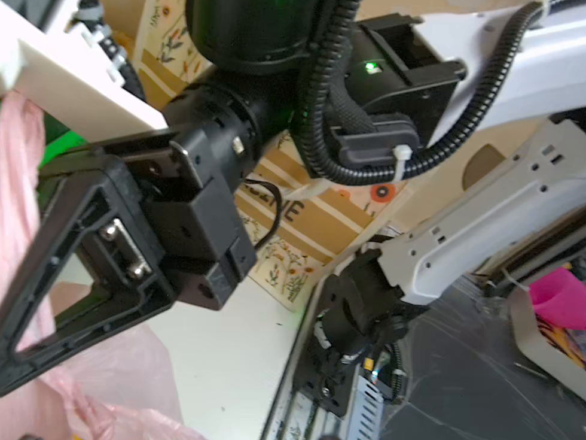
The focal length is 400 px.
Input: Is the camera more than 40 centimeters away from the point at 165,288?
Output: No
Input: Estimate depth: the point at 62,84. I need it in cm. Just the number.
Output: 12.9
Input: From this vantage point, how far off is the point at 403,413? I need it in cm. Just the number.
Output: 57.2
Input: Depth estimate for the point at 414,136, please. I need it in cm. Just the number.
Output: 23.5
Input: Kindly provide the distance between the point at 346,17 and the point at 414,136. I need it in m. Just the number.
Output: 0.077
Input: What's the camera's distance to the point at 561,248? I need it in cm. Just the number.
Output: 77.3
